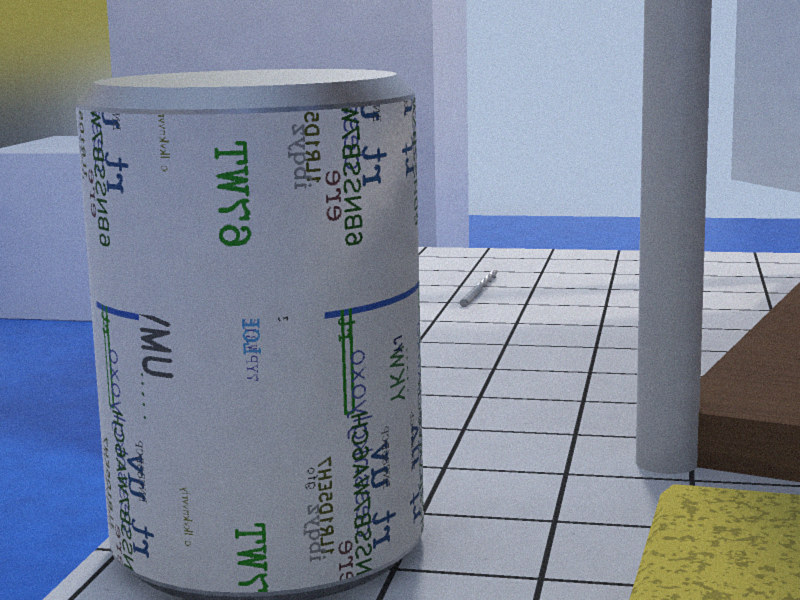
> I need to know: is the can at (256, 326) nearer the camera than pixel (795, 310) is? Yes or no?
yes
> Looking from the camera, how much further away is pixel (432, 211) than pixel (338, 365)?
1.804 meters
> Check whether pixel (83, 582) lies at a greater depth than pixel (42, 492). Yes or no?
no
> Is pixel (93, 458) more than 1 meter from where the picture was taken? Yes or no?
yes
> How far from pixel (93, 458) is the can at (256, 326)?
2.166 meters
> Camera-to-pixel (798, 538) range?
0.220 meters
